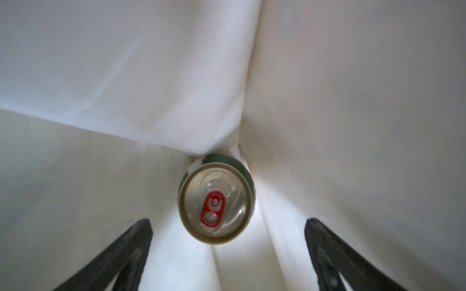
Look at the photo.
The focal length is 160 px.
Tell me the sideways offset of the can relative to the end effector. Estimate: 8 millimetres to the left.
Please estimate how far the can lies ahead of the gripper tips along its pointing axis. I'd say 30 millimetres.
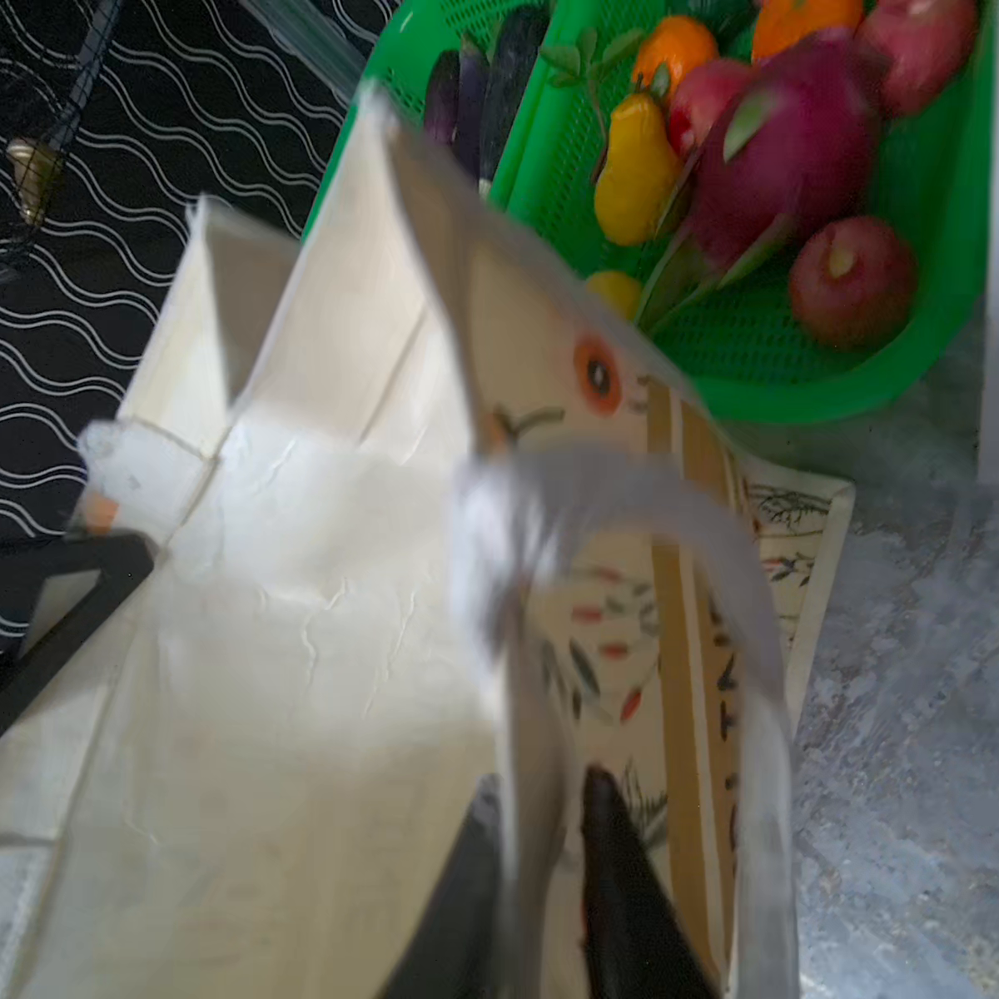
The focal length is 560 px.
Tell me the sideways offset of the red apple at x=719, y=77 relative to the end effector. Estimate: 113 millimetres to the right.
Please estimate how far the red apple at x=719, y=77 lies ahead of the gripper tips along its pointing axis. I'd say 351 millimetres.
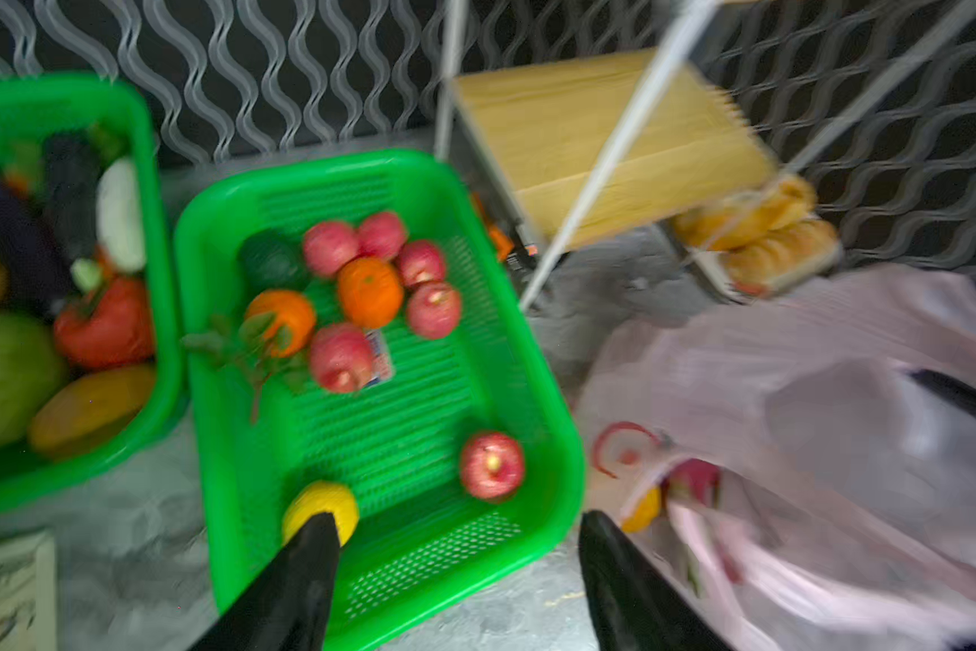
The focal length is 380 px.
Tell me the sideways offset of the lemon at x=325, y=497 relative to the end effector. Estimate: 105 millimetres to the left.
Please estimate how far the green basket at x=434, y=544 lies ahead of the gripper tips along its pointing axis. I'd say 147 millimetres.
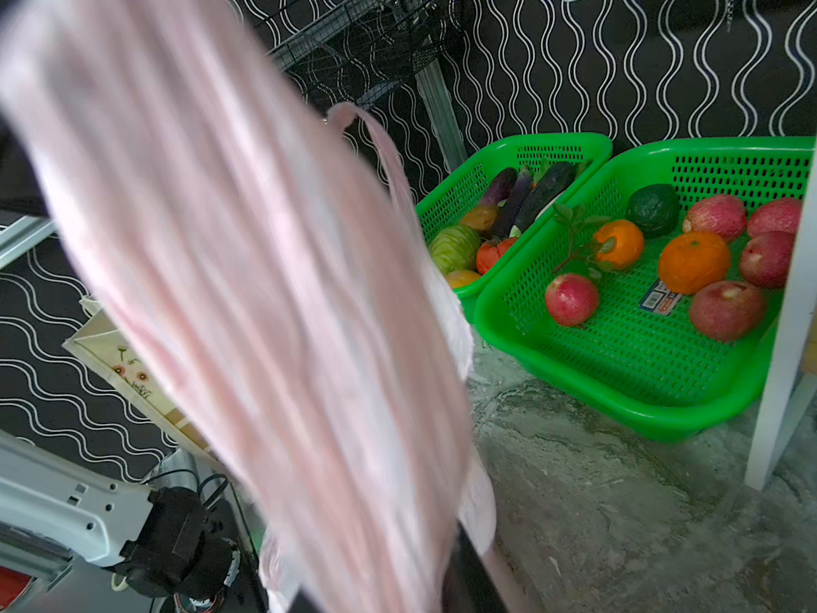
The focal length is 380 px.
Tell me the sideways offset of the red apple at x=727, y=310 relative to the end effector. Estimate: 326 millimetres to the right.
Please estimate how far the red apple at x=727, y=310 lies ahead of the gripper tips along its pointing axis. I'd say 267 millimetres.
